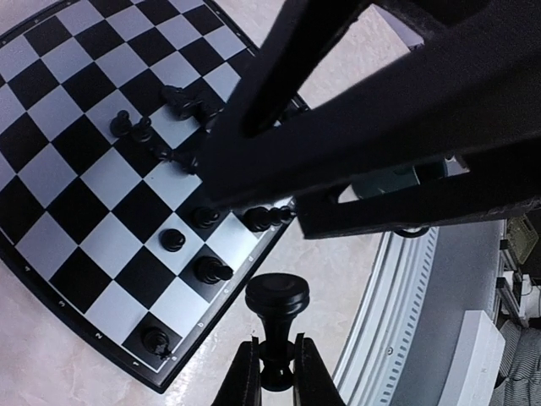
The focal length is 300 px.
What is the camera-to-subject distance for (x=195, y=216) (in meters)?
0.206

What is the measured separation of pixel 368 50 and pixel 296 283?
1.467ft

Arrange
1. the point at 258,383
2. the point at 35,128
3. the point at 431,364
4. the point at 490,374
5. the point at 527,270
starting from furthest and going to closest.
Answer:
the point at 527,270
the point at 490,374
the point at 431,364
the point at 35,128
the point at 258,383

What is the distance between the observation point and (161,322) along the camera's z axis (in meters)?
0.184

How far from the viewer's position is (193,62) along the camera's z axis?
22.6 cm

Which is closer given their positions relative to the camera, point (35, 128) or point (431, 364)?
point (35, 128)

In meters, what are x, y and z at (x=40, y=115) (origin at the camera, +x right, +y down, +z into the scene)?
(-0.158, -0.060, 0.155)

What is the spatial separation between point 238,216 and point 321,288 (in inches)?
4.66

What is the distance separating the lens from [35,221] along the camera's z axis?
0.148 meters

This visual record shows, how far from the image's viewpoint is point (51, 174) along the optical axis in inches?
6.21

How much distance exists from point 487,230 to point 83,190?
2.521 ft

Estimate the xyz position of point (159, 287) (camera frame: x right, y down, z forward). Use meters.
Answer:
(-0.076, 0.056, 0.187)

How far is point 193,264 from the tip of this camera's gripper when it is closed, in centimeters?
12.3

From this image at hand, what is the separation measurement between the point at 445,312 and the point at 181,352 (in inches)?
16.67

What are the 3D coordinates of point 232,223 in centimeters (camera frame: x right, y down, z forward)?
(-3.0, 1.5, 22.4)

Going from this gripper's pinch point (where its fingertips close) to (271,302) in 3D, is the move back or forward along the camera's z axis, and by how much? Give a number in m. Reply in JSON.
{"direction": "back", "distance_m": 0.018}

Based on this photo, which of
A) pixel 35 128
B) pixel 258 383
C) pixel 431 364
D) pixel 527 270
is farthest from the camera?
pixel 527 270

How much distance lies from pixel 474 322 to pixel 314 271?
1.311 ft

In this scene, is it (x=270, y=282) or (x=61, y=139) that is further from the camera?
(x=61, y=139)

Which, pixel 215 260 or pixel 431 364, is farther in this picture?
pixel 431 364

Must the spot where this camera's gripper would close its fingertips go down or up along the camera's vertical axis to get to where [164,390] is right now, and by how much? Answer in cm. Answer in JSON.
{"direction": "down", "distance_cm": 8.2}

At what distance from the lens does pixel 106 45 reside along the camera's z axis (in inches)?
7.30

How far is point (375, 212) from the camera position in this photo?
8.1 cm

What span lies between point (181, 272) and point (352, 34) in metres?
0.411

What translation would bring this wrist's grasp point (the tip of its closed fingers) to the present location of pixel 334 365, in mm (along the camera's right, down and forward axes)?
(65, 120, 185)

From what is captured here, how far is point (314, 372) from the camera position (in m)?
0.070

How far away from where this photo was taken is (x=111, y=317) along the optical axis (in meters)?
0.166
